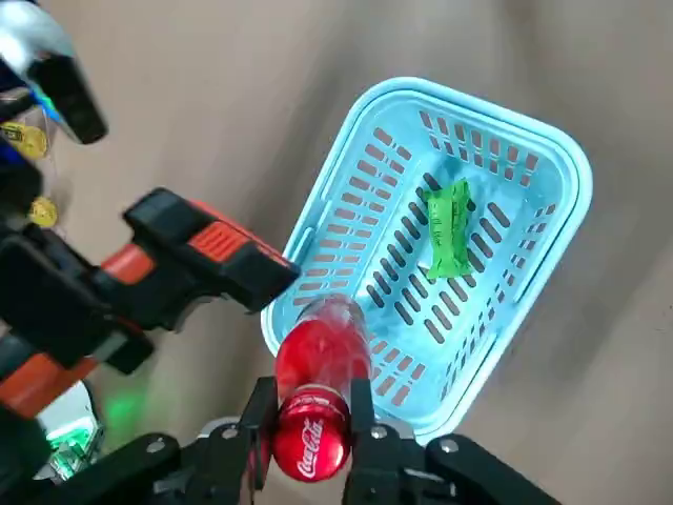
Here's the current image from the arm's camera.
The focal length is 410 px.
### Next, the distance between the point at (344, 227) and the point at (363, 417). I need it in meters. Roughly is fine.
0.38 meters

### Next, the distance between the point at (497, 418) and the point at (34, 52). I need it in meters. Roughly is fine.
0.58 meters

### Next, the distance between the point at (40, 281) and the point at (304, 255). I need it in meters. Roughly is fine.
0.26 meters

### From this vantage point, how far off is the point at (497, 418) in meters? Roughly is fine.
0.52 meters

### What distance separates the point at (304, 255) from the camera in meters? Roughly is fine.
0.44 meters

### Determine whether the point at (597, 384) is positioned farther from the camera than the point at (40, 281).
Yes

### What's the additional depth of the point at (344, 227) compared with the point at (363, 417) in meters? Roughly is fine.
0.37 meters

